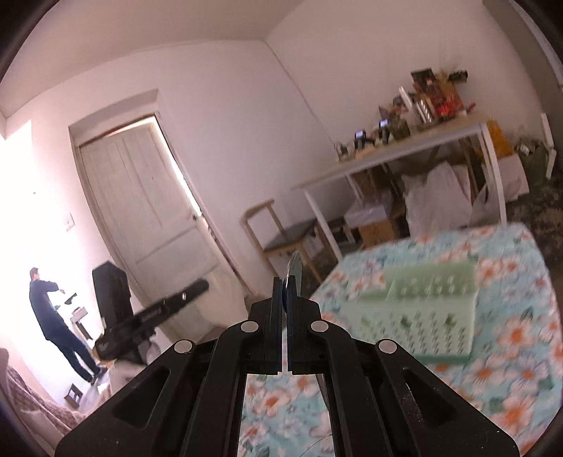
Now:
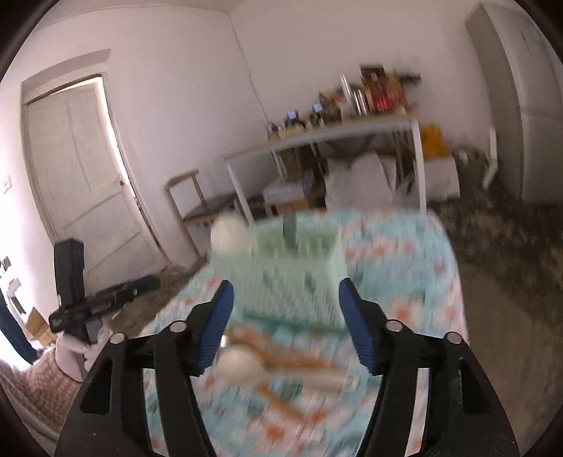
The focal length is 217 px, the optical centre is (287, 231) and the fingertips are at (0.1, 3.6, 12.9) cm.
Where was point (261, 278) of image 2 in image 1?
[398, 323]
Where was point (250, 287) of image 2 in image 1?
[383, 330]
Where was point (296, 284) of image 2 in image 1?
[435, 324]
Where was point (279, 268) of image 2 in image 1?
[422, 312]
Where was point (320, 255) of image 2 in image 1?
[464, 294]
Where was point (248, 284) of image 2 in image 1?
[381, 329]
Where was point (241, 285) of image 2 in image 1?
[372, 329]
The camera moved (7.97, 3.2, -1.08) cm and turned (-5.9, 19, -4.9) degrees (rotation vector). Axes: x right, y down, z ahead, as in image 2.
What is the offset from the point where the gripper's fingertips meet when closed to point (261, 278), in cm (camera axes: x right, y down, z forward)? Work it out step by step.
Same point in image 1: (398, 323)
Lens distortion: too large to triangulate
Depth by eye ~ 27.7 cm
Right of the camera ~ -3.4 cm
Down from the camera ~ 6.2 cm
Offset = (right, down, depth) - fingertips = (-3.4, 6.2, 27.7) - (0.1, 3.6, 12.9) = (-3.5, 2.6, 14.8) cm
Would the fingertips close on that exact spot? no
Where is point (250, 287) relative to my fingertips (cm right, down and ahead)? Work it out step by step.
Same point in image 1: (383, 330)
Lens distortion: too large to triangulate
Depth by eye ~ 30.0 cm
Right of the camera ~ -5.3 cm
Down from the camera ~ 8.0 cm
Offset = (right, down, depth) - fingertips = (-5.3, 8.0, 30.0) - (0.1, 3.6, 12.9) = (-5.4, 4.4, 17.1) cm
Would the fingertips close on that exact spot? no
